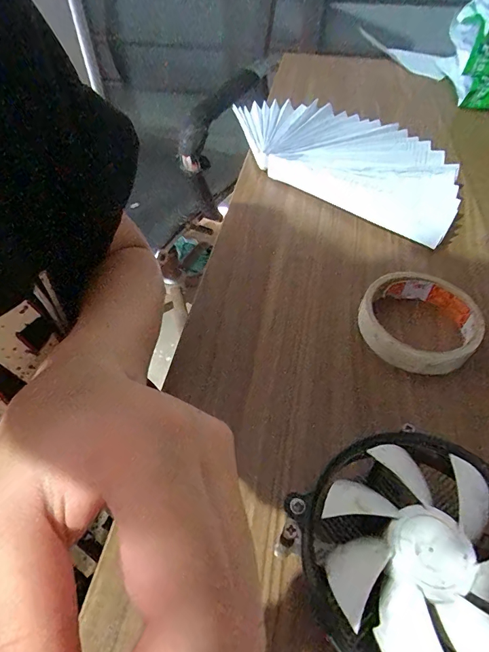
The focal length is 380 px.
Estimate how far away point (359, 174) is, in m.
0.47
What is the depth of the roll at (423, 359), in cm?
29.4
